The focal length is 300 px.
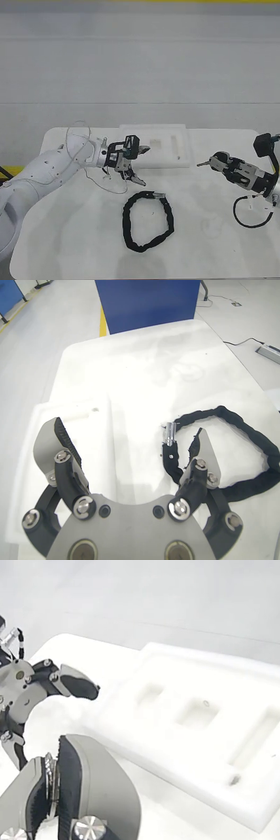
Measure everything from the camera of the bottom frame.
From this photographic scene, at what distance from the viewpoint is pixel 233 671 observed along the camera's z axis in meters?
0.483

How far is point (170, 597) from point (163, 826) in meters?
1.606

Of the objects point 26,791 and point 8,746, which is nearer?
point 26,791

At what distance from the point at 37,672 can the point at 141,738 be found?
18.2 centimetres

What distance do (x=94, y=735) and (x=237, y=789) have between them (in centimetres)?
24.3

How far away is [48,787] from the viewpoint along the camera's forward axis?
0.349 ft

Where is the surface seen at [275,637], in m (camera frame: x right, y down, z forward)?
(0.522, -0.240, 1.383)

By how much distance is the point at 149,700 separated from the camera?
51.2 centimetres

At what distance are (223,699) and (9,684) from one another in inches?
11.62

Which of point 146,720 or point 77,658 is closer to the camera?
point 146,720

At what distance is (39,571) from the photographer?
9.497 ft

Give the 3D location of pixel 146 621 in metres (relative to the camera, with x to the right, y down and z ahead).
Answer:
(0.020, -0.417, 1.755)

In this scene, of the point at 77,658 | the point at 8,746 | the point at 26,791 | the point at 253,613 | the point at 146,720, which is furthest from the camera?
the point at 253,613

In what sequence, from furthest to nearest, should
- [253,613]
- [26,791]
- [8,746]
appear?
[253,613], [8,746], [26,791]

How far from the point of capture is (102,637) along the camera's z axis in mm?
1811

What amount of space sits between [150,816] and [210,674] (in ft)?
0.756

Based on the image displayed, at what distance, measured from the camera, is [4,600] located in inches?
110.27

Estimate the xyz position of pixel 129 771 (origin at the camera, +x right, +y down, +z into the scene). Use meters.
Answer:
(-0.017, 0.110, 0.465)

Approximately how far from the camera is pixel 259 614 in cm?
149.8

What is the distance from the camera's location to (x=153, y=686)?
52.3 cm

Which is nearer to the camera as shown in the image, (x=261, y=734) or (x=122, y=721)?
(x=261, y=734)

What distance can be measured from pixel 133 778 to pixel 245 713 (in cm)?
17.7

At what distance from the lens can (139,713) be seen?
1.620 feet
